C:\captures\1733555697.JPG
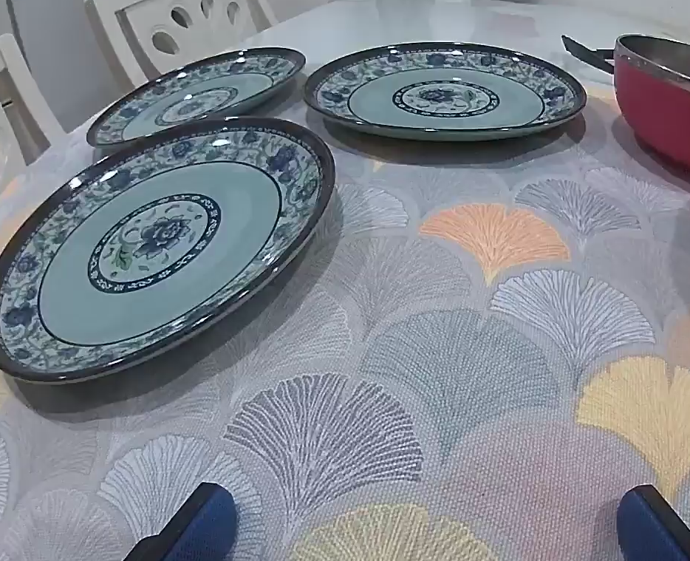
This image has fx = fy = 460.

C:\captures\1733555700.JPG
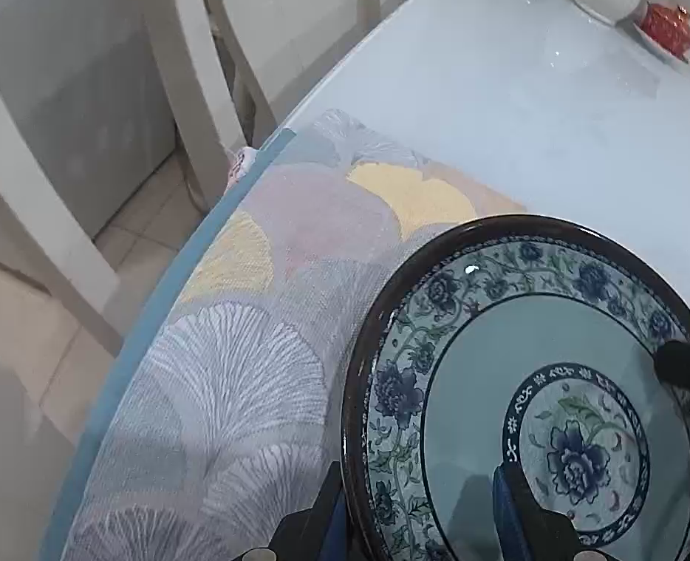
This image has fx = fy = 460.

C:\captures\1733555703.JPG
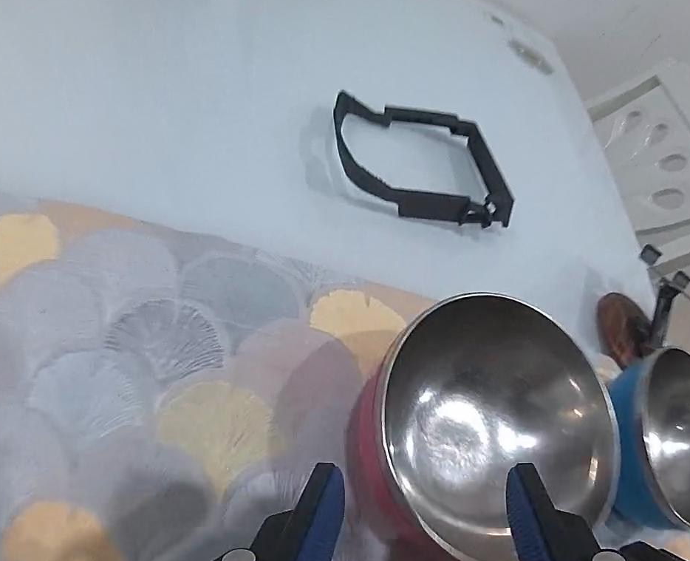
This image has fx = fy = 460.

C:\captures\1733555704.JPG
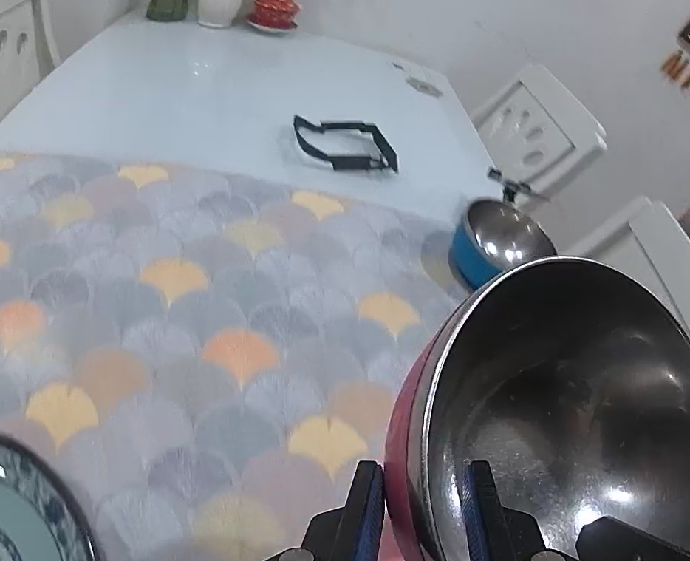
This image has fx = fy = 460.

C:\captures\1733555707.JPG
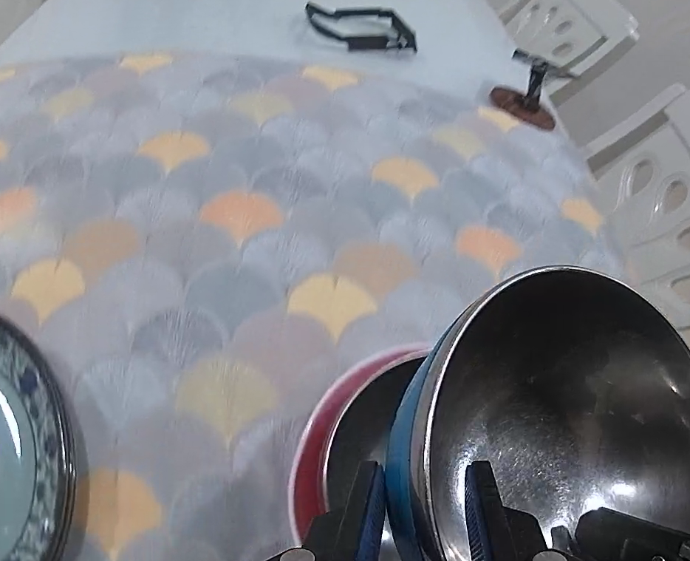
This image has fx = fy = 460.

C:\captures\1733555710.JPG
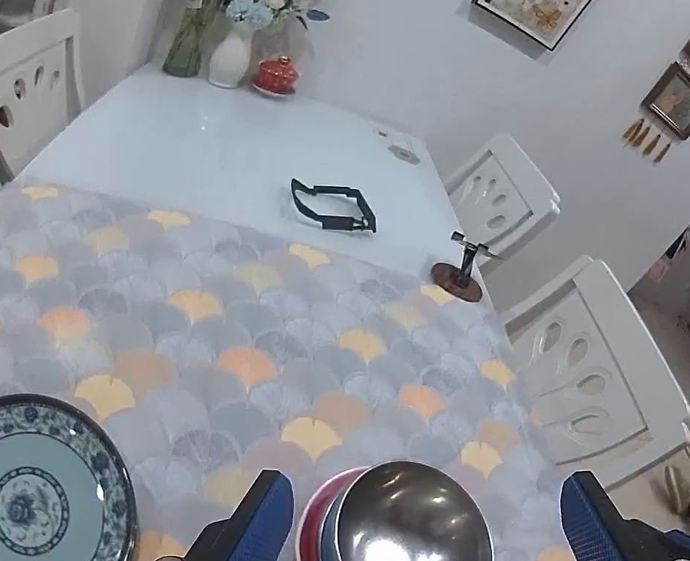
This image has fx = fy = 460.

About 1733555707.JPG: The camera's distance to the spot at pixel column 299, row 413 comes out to 24cm.
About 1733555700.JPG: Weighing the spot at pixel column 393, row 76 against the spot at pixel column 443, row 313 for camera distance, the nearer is the spot at pixel column 443, row 313.
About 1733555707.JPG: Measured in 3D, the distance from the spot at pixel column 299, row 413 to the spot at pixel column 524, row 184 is 31cm.
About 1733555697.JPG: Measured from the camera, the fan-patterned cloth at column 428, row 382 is 12cm away.
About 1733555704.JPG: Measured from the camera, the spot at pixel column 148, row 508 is 23cm away.
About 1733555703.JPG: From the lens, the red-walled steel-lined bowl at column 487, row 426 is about 19cm away.
